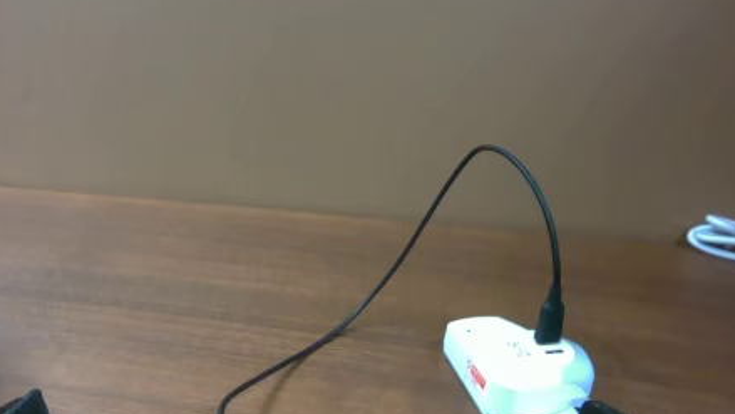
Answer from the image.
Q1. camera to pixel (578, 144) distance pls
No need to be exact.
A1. about 59cm

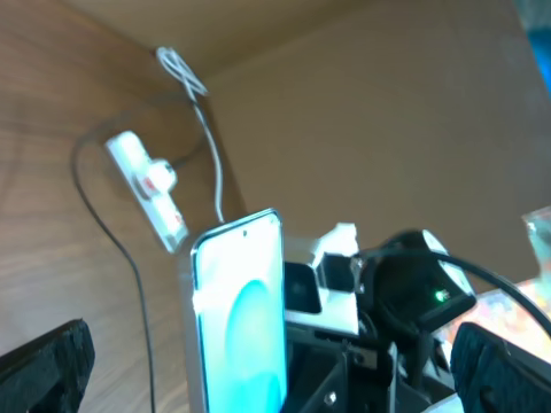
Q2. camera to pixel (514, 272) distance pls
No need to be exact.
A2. about 89cm

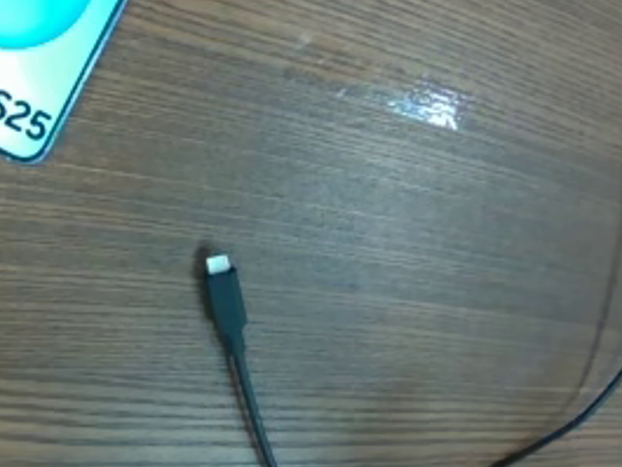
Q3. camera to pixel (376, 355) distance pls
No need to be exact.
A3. about 33cm

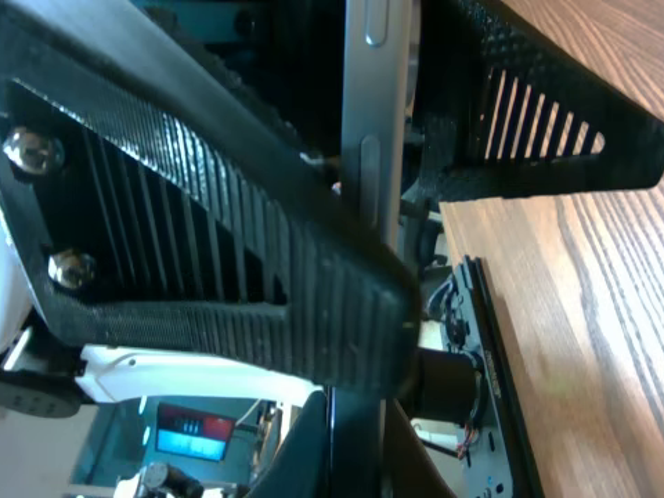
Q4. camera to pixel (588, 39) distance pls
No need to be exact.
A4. about 38cm

